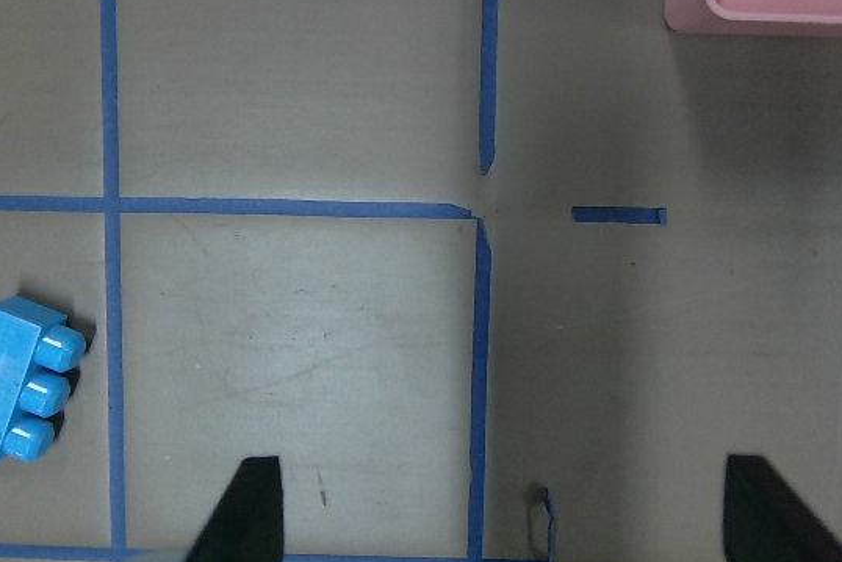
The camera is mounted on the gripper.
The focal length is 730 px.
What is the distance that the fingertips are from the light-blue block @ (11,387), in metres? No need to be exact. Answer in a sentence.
The fingertips are 0.41 meters from the light-blue block @ (11,387).
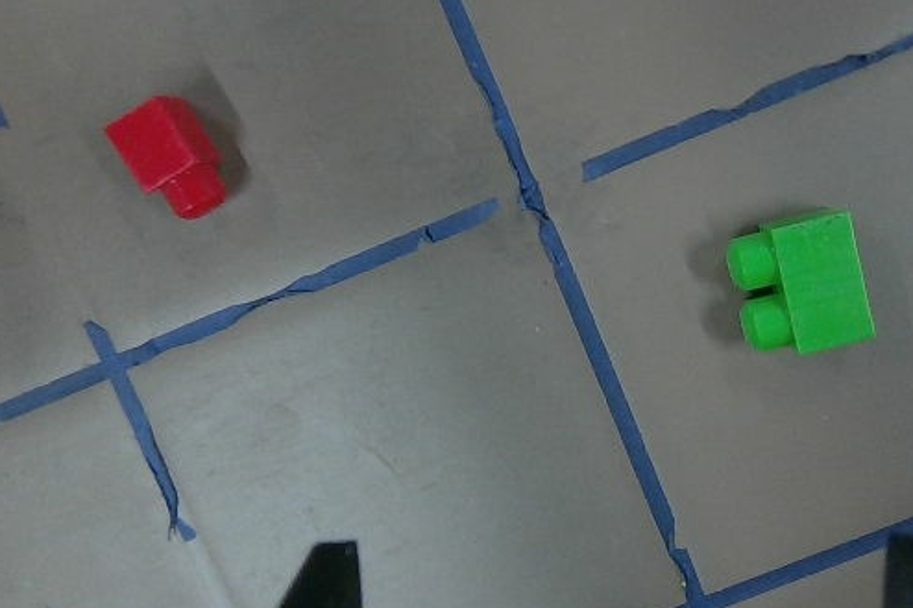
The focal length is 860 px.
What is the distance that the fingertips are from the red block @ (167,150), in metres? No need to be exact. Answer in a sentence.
The fingertips are 0.33 meters from the red block @ (167,150).
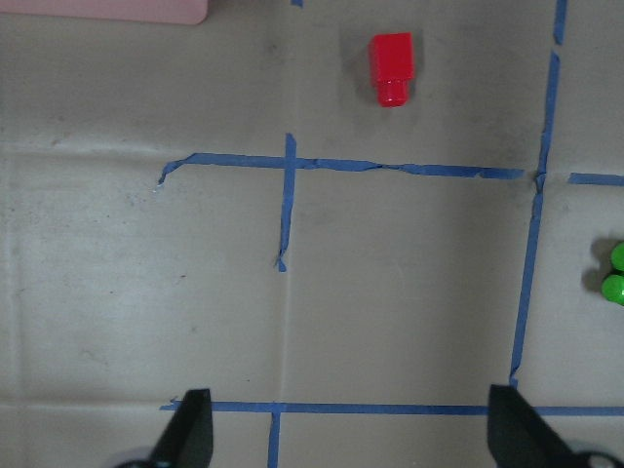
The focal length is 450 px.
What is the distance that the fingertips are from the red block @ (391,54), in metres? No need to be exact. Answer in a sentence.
The fingertips are 0.30 meters from the red block @ (391,54).
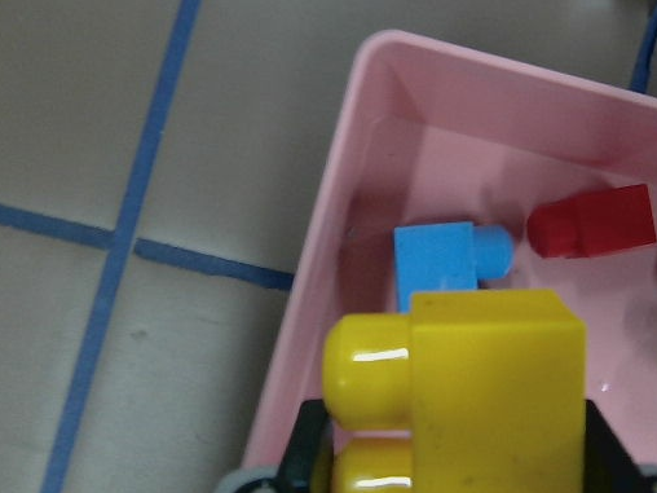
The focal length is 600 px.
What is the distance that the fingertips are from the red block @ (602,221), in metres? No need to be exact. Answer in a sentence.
The fingertips are 0.17 meters from the red block @ (602,221).
